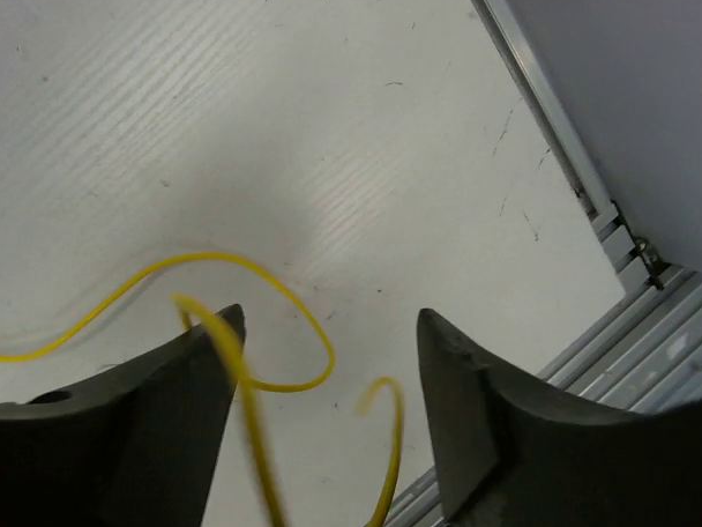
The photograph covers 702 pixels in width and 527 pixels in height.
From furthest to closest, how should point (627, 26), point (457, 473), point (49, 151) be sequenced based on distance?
point (627, 26), point (49, 151), point (457, 473)

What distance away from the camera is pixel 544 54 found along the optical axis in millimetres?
237

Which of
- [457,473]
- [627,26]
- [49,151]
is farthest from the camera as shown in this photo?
[627,26]

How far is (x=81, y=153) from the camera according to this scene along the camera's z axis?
184 mm

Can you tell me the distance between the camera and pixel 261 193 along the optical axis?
0.209 metres

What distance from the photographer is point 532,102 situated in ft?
0.803

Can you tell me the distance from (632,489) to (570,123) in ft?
0.822

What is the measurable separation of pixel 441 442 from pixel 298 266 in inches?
4.94

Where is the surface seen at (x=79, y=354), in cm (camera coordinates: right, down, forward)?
(-12.6, 4.2, 20.7)

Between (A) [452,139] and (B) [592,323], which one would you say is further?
(B) [592,323]

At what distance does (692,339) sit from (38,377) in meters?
0.404

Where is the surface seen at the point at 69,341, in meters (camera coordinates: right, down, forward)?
(-0.128, 0.036, 0.204)

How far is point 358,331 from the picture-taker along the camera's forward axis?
0.798 ft

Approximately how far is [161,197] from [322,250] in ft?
0.255

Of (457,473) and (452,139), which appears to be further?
(452,139)

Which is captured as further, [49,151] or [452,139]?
[452,139]

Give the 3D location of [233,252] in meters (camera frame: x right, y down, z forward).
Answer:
(-0.055, -0.005, 0.213)

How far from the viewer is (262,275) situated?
220mm

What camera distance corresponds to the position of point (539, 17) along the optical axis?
0.741ft

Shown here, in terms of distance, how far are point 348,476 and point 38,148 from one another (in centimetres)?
23.2

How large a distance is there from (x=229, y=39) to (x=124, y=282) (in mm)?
115

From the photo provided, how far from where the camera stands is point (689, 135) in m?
0.228

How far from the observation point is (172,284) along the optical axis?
0.687ft
